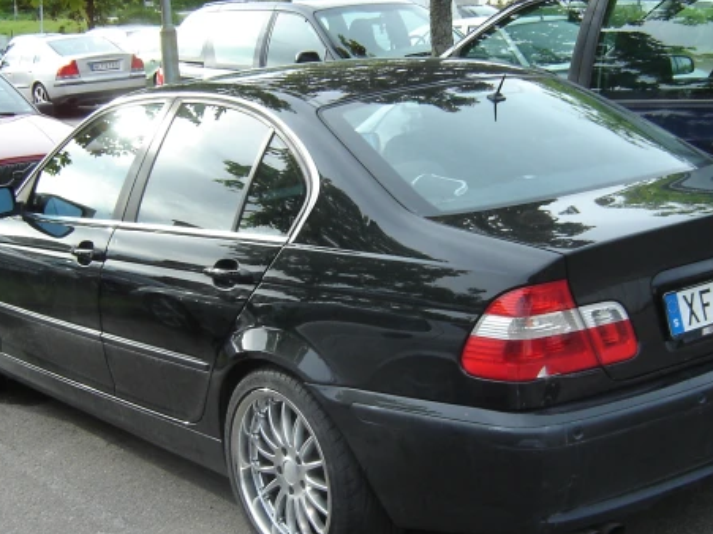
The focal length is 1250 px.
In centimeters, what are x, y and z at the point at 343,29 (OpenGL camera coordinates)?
(-12, 234, -1241)

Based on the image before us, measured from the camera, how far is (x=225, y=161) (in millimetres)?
4504

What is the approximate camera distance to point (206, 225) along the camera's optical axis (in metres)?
4.43

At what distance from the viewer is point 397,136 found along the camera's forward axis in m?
4.19

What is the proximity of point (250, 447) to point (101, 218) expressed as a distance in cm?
131

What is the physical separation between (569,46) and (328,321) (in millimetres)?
3496

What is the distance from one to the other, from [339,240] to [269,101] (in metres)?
0.80

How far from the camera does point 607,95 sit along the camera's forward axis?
21.3 feet

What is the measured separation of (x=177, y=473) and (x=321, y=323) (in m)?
1.62

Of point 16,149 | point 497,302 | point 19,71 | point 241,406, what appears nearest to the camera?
point 497,302

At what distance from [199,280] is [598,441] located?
1593mm

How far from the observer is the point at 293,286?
3.95 m

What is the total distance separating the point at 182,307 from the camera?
14.4 feet

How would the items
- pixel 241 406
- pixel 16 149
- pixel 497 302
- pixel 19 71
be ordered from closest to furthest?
pixel 497 302 → pixel 241 406 → pixel 16 149 → pixel 19 71

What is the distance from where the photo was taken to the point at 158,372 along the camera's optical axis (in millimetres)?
4591

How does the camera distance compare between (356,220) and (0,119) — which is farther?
(0,119)

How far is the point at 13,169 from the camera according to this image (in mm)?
9560

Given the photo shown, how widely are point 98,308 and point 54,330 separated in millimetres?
471

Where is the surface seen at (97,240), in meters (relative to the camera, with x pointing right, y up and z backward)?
(-1.02, 0.10, -4.98)

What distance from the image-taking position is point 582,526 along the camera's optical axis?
3433 millimetres

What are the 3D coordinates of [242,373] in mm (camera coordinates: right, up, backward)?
(-382, -359, -4218)
